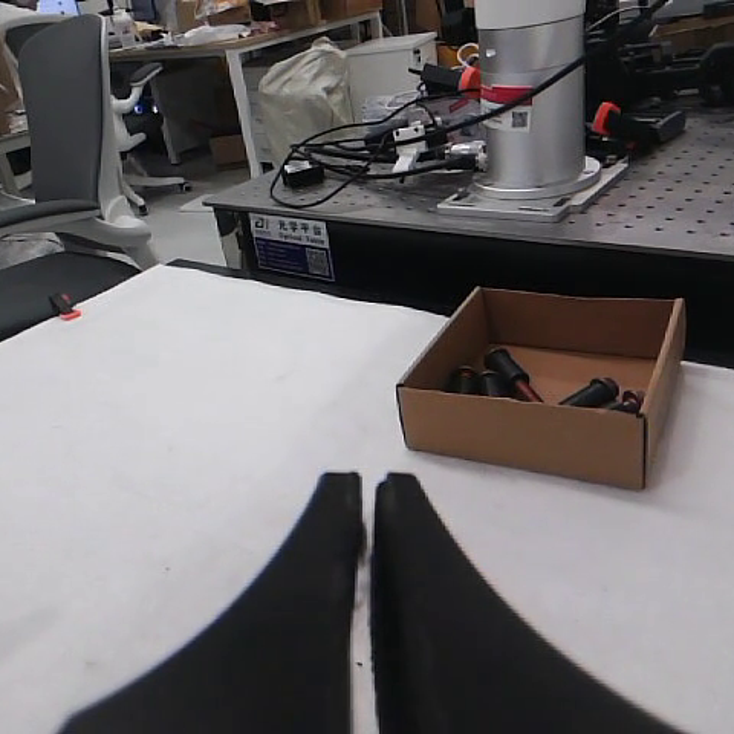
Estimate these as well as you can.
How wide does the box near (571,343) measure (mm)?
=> 158 mm
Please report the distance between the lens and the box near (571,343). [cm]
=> 56.6 cm
